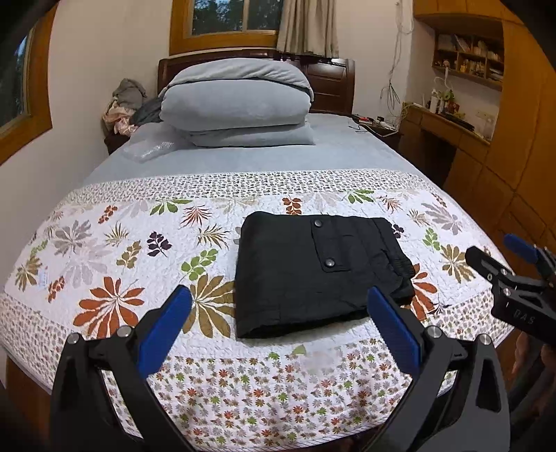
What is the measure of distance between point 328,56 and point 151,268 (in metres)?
2.043

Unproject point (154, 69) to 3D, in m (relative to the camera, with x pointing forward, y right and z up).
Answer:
(1.299, -1.160, 1.477)

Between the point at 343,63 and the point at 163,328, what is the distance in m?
2.232

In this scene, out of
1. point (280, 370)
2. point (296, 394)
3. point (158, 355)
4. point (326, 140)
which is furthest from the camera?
point (326, 140)

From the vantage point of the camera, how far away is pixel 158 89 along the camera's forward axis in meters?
1.375

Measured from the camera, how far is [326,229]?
1.305 feet

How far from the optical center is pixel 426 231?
51.4 centimetres

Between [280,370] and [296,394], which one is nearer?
[296,394]

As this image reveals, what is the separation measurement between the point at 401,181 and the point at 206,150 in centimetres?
88.2

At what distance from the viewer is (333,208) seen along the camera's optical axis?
0.603 m

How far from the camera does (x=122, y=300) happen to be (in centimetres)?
31.3

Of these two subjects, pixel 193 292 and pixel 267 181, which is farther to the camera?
pixel 267 181

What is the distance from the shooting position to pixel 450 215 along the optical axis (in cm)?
58.2

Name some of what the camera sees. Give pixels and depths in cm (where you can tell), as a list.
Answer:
- floral quilt (115,264): 37.8 cm
- clear plastic bag (148,149)
- wooden desk (448,125): 130.8 cm

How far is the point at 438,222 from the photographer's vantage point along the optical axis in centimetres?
54.9

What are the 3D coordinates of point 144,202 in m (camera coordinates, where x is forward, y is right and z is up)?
(0.580, -0.429, 0.082)

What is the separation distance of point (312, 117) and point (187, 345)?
1.700 m

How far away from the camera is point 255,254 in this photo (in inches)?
13.83
